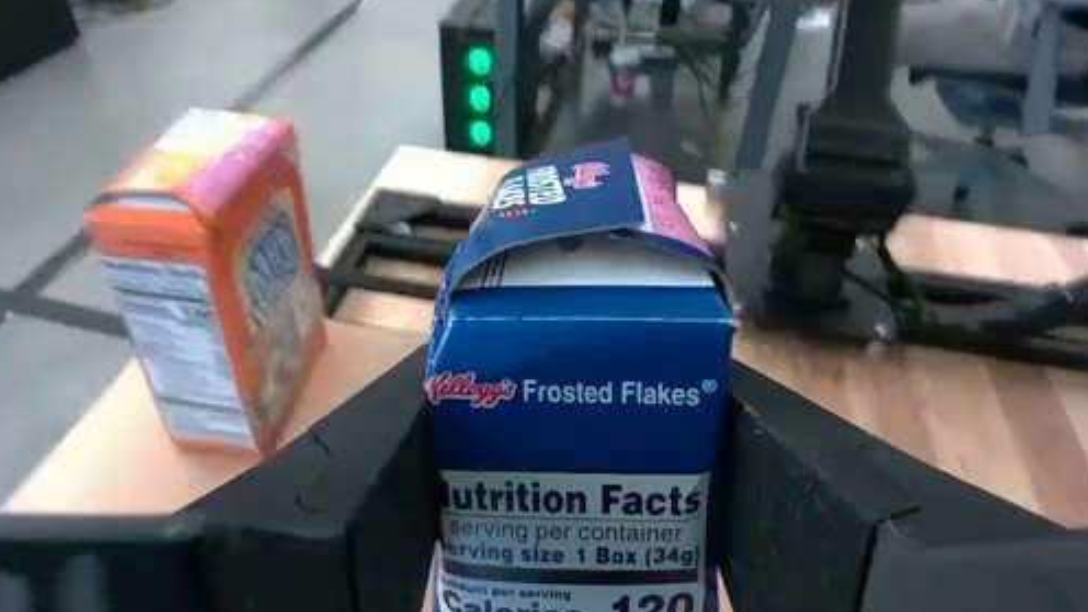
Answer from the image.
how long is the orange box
Approximately 13.0 centimetres.
